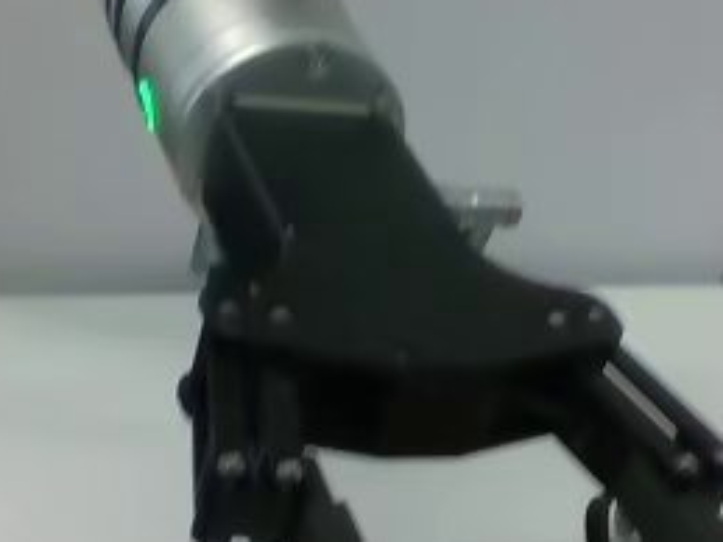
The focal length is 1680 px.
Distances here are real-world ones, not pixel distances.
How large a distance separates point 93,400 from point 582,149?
259mm

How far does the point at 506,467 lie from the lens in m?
0.607

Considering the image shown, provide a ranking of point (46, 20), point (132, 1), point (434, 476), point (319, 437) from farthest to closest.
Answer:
1. point (46, 20)
2. point (434, 476)
3. point (132, 1)
4. point (319, 437)

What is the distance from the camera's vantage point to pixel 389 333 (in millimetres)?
333

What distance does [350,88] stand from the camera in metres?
0.411

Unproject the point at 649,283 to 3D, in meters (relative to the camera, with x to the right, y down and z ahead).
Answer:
(0.135, 0.006, 0.802)

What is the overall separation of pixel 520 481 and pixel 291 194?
25.4 centimetres

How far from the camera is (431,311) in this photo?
342 mm

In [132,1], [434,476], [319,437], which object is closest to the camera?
[319,437]

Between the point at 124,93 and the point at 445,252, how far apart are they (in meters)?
0.422

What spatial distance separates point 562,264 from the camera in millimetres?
798

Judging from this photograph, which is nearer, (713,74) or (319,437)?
(319,437)

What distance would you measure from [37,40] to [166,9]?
0.335 m

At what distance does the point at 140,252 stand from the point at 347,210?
43.0cm

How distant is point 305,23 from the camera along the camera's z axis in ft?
1.360

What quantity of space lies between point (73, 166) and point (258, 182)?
0.413m

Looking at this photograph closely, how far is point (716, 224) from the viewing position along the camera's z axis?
79.3cm

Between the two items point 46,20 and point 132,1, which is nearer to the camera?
point 132,1

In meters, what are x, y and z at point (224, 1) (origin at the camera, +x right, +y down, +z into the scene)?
(-0.034, -0.067, 0.420)

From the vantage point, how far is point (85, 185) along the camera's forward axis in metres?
0.774

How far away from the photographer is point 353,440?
337 mm

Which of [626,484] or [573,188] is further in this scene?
[573,188]

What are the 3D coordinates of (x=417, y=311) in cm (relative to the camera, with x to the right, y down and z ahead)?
(1.1, 0.8, 34.1)
